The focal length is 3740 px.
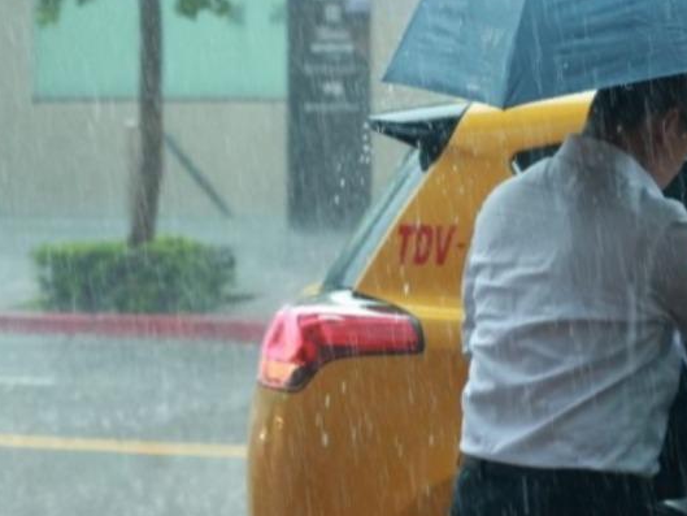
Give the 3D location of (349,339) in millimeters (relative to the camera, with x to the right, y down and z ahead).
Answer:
(13, 160, 7333)

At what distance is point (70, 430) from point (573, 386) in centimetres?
1265

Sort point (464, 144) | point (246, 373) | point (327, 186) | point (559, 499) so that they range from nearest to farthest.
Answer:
point (559, 499) < point (464, 144) < point (246, 373) < point (327, 186)

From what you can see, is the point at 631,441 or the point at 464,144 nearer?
the point at 631,441

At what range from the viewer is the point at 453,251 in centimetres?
737

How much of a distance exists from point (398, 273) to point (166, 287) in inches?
806

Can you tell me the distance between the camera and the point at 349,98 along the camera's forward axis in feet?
127

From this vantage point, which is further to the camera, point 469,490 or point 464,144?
point 464,144

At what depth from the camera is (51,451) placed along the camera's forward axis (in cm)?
1723

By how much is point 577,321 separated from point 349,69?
108 ft

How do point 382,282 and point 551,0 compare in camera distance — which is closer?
point 551,0

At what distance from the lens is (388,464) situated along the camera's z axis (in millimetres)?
7114

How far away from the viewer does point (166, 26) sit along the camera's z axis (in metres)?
40.2

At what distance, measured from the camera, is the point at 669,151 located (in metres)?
5.95

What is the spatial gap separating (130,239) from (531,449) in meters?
23.4

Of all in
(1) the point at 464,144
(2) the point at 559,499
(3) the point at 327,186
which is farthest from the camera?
(3) the point at 327,186

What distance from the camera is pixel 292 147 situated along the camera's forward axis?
38956 millimetres

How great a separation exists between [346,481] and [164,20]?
33.3m

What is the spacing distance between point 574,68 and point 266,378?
6.59ft

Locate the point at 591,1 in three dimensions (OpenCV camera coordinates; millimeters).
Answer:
(384, -396, 5778)

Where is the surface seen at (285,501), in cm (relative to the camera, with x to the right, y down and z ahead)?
(-11, 47, 731)

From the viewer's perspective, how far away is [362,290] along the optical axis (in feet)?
24.7

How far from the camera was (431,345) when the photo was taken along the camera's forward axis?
7.17 metres
